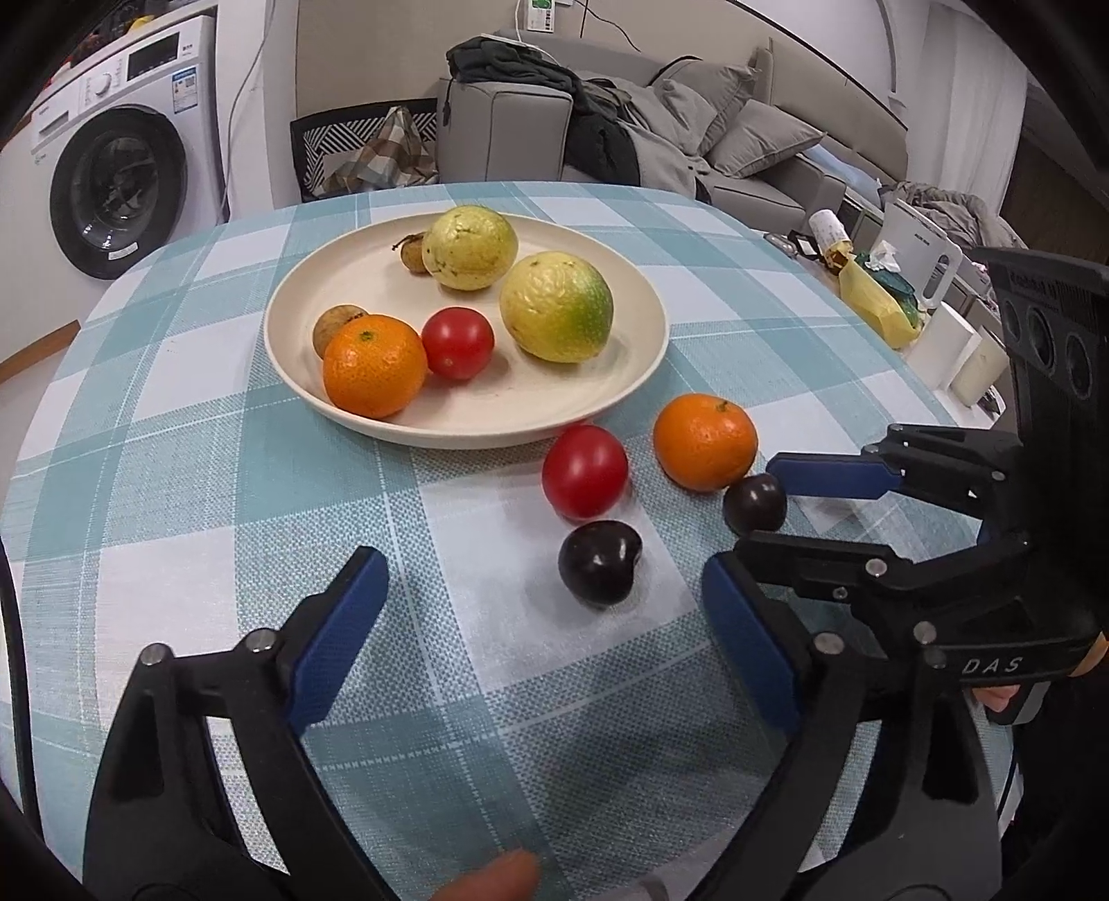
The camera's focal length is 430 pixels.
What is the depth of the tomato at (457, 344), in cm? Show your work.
True span: about 3.0 cm
Edges: (457, 307), (457, 380)
Span in pixels = 380 - 307 = 73 px
Depth = focal length * true span / span in pixels = 430 * 3.0 / 73 = 17.7 cm
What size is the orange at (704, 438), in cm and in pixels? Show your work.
True span: about 3.5 cm
Edges: (692, 490), (715, 397)
Span in pixels = sqrt((715 - 692)^2 + (490 - 397)^2) = 96 px
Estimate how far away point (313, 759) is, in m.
0.081
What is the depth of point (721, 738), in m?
0.100
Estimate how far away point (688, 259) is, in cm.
31.8
